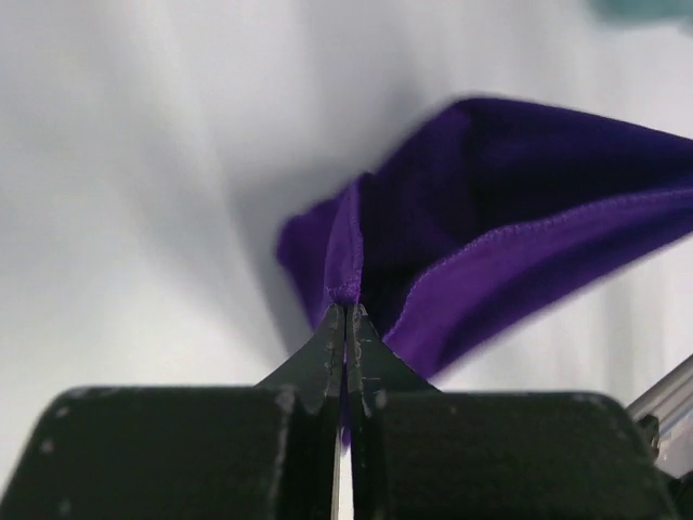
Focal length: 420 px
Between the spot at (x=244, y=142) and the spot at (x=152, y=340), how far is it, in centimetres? 12.3 cm
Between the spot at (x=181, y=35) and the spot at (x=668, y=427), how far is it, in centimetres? 71.7 cm
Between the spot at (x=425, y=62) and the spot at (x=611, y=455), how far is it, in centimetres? 28.4 cm
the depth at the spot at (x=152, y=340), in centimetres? 22.7 cm
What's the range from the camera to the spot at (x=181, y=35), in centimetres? 20.1 cm
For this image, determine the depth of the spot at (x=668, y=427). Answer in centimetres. 54.2 cm
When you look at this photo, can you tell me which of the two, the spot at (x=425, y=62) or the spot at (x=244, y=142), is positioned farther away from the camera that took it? the spot at (x=425, y=62)
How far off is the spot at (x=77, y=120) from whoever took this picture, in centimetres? 19.1 cm
